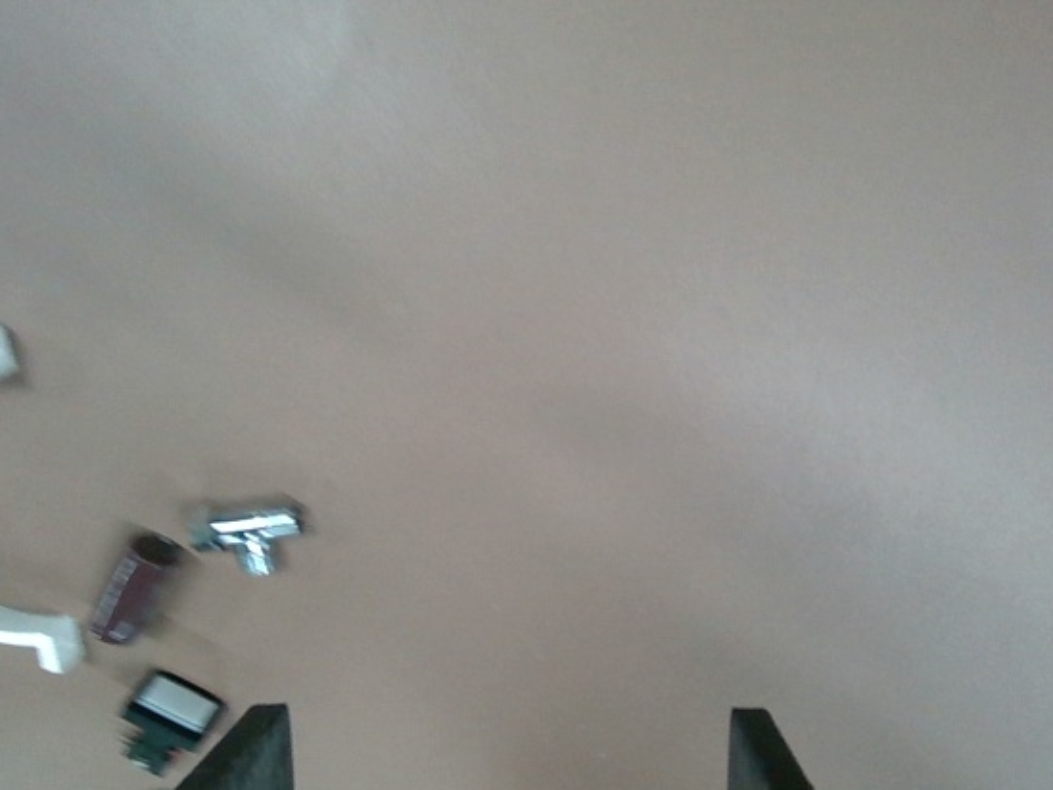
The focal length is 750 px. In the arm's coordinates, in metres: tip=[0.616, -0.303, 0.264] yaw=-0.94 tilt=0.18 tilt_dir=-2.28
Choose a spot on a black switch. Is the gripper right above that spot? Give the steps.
Black switch: pixel (171, 710)
Going straight down, the gripper lands at: (517, 454)
Gap right in the image ≈ -0.212 m
Gap up in the image ≈ -0.146 m
Image right, in the arm's axes = (cos(yaw), sin(yaw)) = (cos(-0.94), sin(-0.94)) = (0.590, -0.808)
Image up, in the arm's axes = (-sin(yaw), cos(yaw)) = (0.808, 0.590)
Move = gap right · image right + gap up · image up = -0.212 · (0.590, -0.808) + (-0.146) · (0.808, 0.590) = (-0.243, 0.085) m
Goal = tip + move = (0.616, -0.303) + (-0.243, 0.085) = (0.373, -0.218) m
Length of the move = √((-0.243)² + 0.085²) = 0.257 m
Lined up (within 0.02 m)? 0.257 ≥ 0.02, so no
